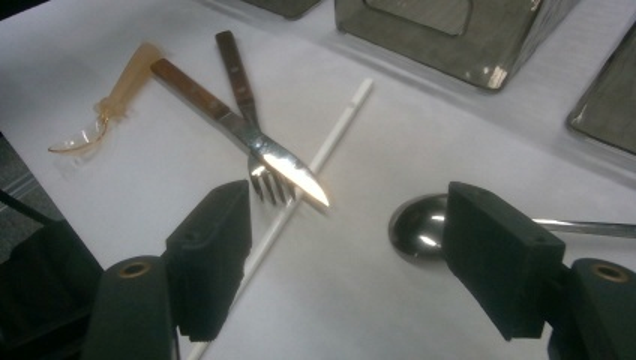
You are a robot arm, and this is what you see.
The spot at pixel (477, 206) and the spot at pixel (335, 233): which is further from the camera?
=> spot at pixel (335, 233)
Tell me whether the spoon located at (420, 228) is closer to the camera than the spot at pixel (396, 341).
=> No.
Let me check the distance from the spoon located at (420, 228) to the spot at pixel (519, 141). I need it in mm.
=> 94
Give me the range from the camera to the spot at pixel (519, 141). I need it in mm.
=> 202
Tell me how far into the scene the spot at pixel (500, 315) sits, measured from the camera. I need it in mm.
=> 75
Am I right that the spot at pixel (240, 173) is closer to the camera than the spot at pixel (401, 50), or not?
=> Yes.
